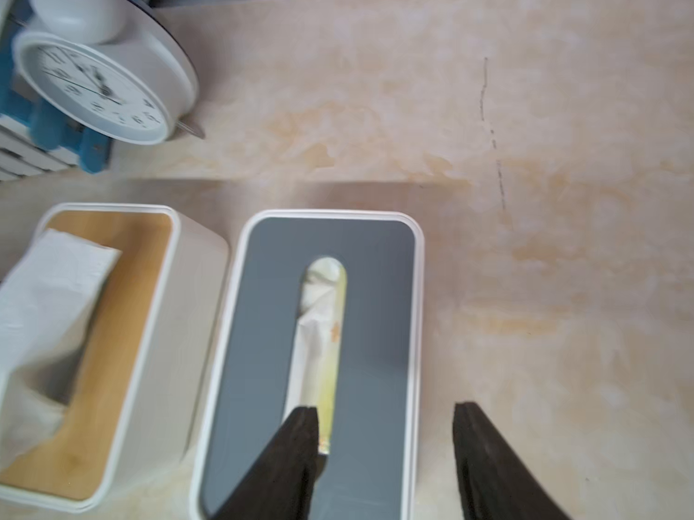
what's the real distance the spot at pixel (172, 126) to the spot at pixel (303, 168)
(in inches) Tell me briefly.
Answer: Looks like 4.8 inches.
Locate the grey-lidded box and estimate the distance from the camera (inches). It may not be in the frame, in which case answer "absent".
Answer: (367, 315), 7.4 inches
Which is further off, the spot at pixel (493, 273) or the spot at pixel (380, 323)? Answer in a sentence.
Answer: The spot at pixel (493, 273) is more distant.
